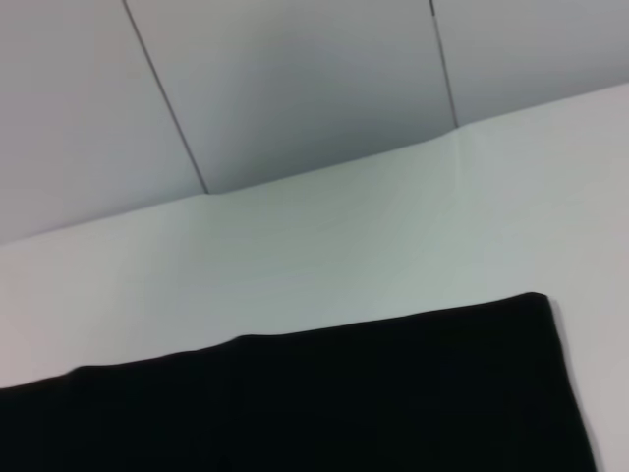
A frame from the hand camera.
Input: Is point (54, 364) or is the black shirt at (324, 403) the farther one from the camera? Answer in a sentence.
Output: Point (54, 364) is further away.
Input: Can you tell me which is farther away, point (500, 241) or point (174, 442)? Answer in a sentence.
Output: Point (500, 241) is the farther one.
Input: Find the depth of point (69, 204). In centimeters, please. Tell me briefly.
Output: Close to 93.8 cm.
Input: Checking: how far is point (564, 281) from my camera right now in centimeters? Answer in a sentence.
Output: I'd estimate 45.4 cm.
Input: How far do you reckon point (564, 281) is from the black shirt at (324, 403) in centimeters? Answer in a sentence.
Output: My estimate is 20.3 cm.
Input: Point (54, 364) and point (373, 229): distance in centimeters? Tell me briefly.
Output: roughly 34.5 cm
